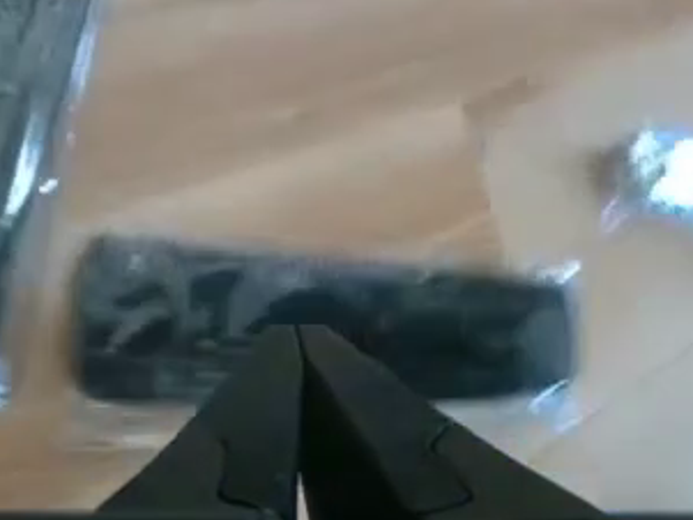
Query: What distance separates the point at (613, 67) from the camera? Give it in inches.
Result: approx. 8.4 inches
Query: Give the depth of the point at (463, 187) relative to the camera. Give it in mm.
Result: approx. 178 millimetres
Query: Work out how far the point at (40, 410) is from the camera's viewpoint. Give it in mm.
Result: approx. 112 millimetres
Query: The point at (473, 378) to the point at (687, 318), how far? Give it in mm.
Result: approx. 87 millimetres
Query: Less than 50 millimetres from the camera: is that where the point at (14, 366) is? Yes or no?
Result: no
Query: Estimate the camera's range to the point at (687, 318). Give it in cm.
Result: approx. 23.1 centimetres
